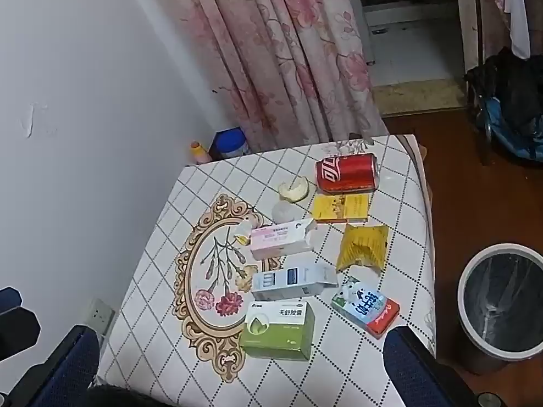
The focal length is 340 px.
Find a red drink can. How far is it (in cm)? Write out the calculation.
Pixel: (340, 174)
Endpoints: (345, 155), (348, 193)
Span in pixels = sqrt((348 - 345)**2 + (193 - 155)**2) = 38 px
Real span ~ 6.6 cm
Depth = focal length * real span / span in pixels = 340 * 6.6 / 38 = 59.1 cm
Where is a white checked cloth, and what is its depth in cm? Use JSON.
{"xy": [337, 397], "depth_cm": 38.4}
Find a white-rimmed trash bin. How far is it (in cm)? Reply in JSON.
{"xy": [511, 300], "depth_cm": 59.5}
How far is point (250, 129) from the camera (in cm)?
128.4
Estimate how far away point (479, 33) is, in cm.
78.8
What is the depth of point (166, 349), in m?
0.533
